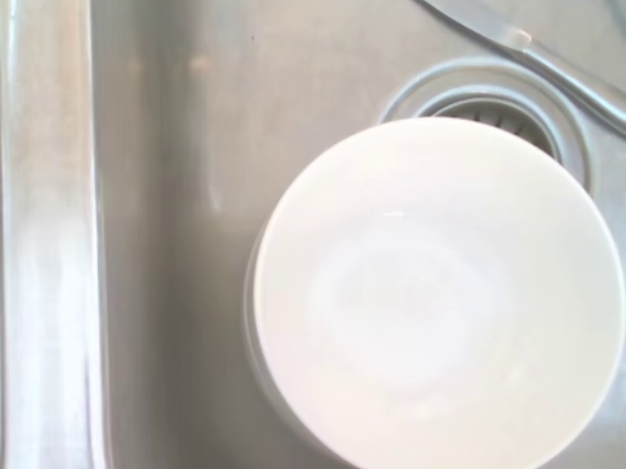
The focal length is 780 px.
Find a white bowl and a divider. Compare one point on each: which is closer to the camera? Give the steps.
White bowl: pixel (438, 301), depth ≈ 35.1 cm
Divider: pixel (46, 271), depth ≈ 22.7 cm
Compare the depths: 22.7 < 35.1
Closer to the camera: divider
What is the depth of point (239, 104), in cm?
43.3
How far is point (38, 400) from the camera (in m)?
0.22
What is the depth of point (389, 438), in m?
0.33
